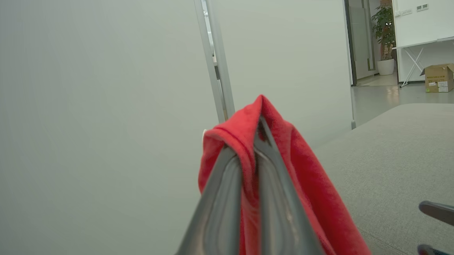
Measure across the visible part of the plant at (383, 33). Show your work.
Actual span ≈ 117.6 cm
Endpoints: (381, 5), (386, 59)
Span in the image = sqrt((386 - 381)^2 + (59 - 5)^2) = 54 px
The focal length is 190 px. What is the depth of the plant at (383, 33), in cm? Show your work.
Distance = focal length * actual span / span in the image = 190 * 117.6 / 54 = 413.8 cm
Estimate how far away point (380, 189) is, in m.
0.45
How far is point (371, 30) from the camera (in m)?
4.38
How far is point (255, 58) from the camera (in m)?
0.88
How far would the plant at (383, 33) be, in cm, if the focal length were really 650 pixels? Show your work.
Distance = focal length * actual span / span in the image = 650 * 117.6 / 54 = 1415.6 cm
